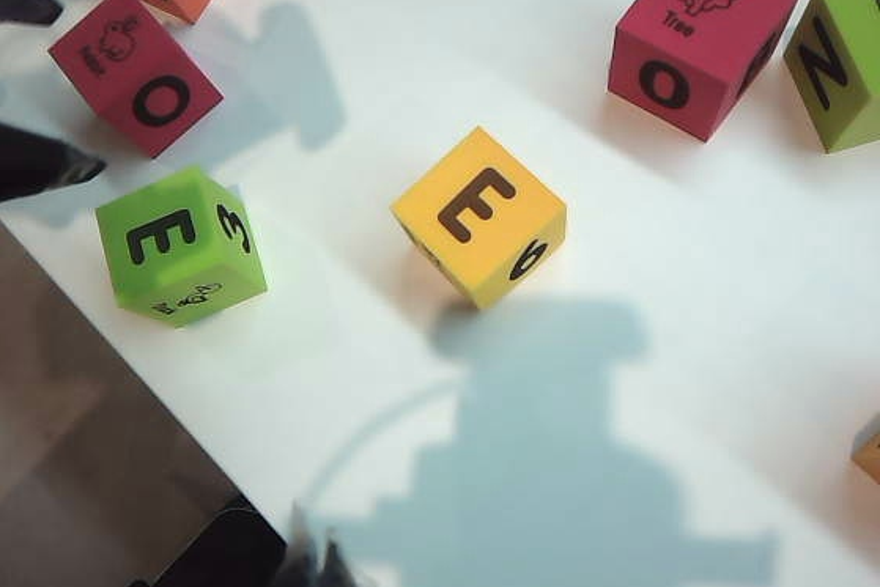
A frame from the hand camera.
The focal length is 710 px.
Does the magenta block @ (136, 73) stretch wider than 3 inches?
Options: No | Yes
-> No
What distance is the magenta block @ (136, 73) from the camera at?
Options: 13.3 inches | 3.9 inches | 7.2 inches | 2.1 inches
-> 13.3 inches
Estimate depth: the tree @ (702, 33).
Options: 19.8 inches | 65.2 inches | 35.9 inches | 10.9 inches
-> 10.9 inches
